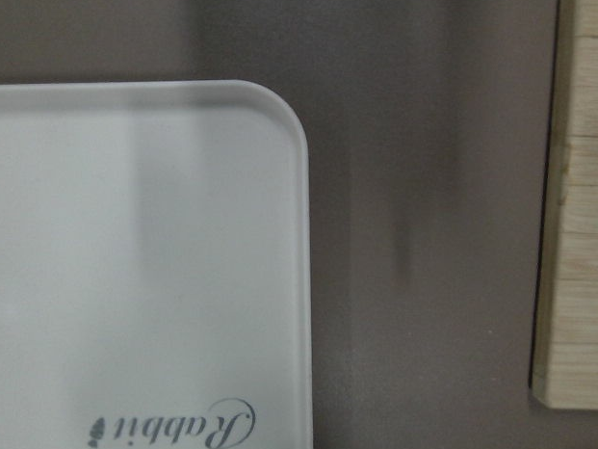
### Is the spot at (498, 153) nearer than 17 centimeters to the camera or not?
no

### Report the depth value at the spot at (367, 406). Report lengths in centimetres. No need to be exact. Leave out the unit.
24

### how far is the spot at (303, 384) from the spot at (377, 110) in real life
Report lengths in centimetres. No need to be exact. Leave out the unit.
15

